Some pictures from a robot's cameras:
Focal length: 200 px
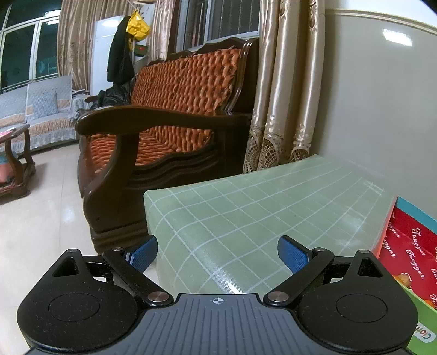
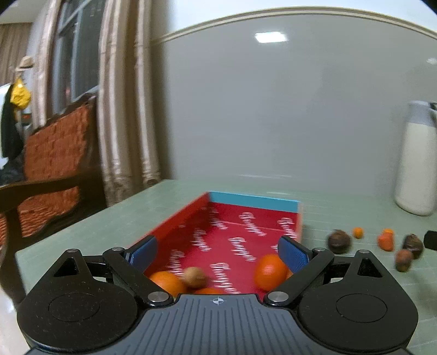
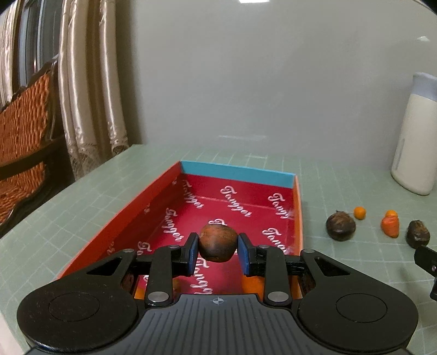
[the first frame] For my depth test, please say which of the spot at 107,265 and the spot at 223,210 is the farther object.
the spot at 223,210
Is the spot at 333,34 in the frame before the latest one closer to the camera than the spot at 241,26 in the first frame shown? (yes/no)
yes
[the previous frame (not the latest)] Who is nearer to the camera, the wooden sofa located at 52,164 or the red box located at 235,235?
the red box
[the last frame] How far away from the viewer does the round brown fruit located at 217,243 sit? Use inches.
5.2 inches
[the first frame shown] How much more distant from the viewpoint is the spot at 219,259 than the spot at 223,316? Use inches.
5.7 inches
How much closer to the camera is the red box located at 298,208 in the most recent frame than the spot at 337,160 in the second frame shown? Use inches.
11.5 inches
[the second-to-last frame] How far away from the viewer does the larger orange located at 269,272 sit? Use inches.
7.5 inches
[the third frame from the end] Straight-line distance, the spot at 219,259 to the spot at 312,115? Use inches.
21.9 inches
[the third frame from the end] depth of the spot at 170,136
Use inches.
39.7 inches
